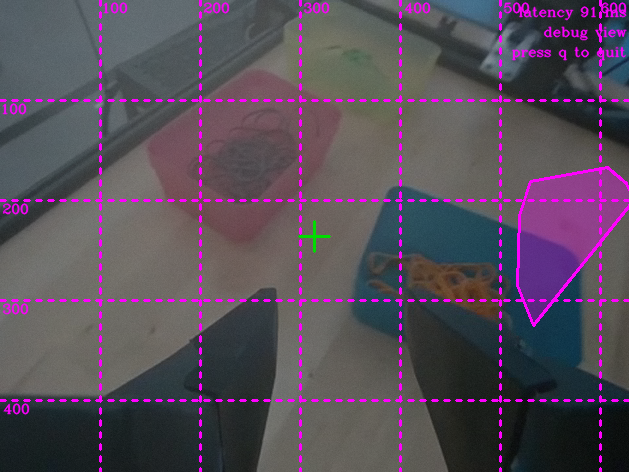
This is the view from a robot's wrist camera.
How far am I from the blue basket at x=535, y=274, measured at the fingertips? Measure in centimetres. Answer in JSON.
{"estimate_cm": 37.6}
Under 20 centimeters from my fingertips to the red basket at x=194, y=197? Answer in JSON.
{"estimate": false}
